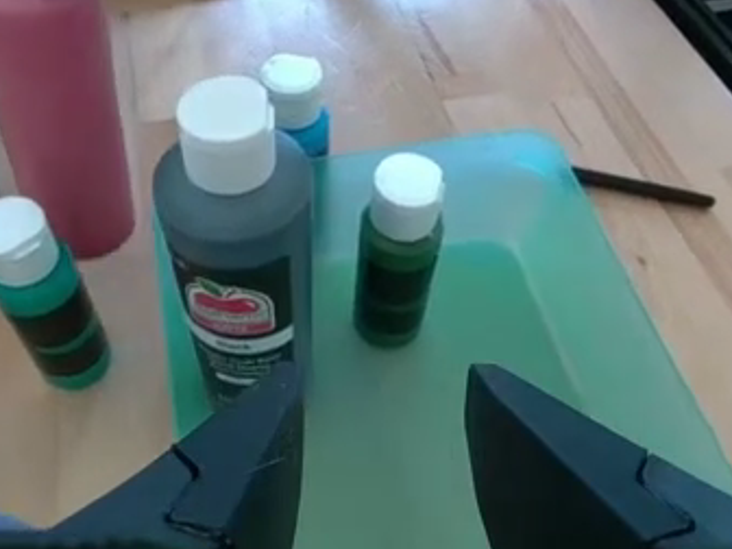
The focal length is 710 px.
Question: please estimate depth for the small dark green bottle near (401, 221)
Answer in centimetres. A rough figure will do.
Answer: approximately 27 cm

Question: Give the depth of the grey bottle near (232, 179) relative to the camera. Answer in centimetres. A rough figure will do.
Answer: approximately 20 cm

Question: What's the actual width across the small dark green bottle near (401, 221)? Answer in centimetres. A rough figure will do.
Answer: approximately 3 cm

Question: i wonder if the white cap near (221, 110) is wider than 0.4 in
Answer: yes

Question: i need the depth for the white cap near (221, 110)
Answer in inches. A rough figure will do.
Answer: approximately 8 in

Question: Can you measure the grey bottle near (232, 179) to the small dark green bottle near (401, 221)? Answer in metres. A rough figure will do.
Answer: approximately 0.09 m

